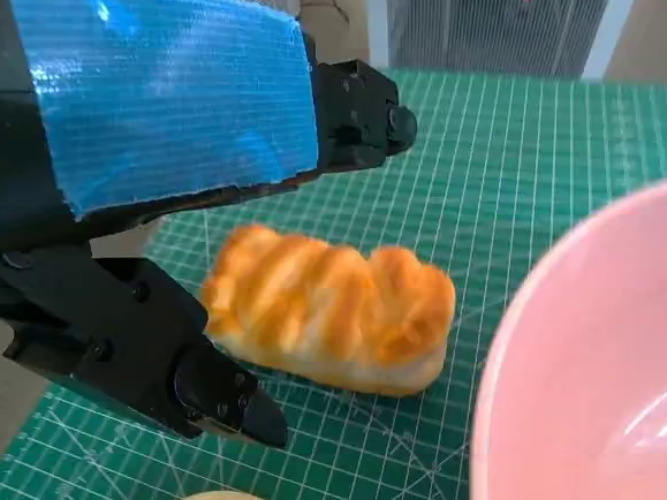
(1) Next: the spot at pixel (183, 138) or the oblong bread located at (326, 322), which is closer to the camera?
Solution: Of the two, the spot at pixel (183, 138) and the oblong bread located at (326, 322), the one nearest the camera is the spot at pixel (183, 138).
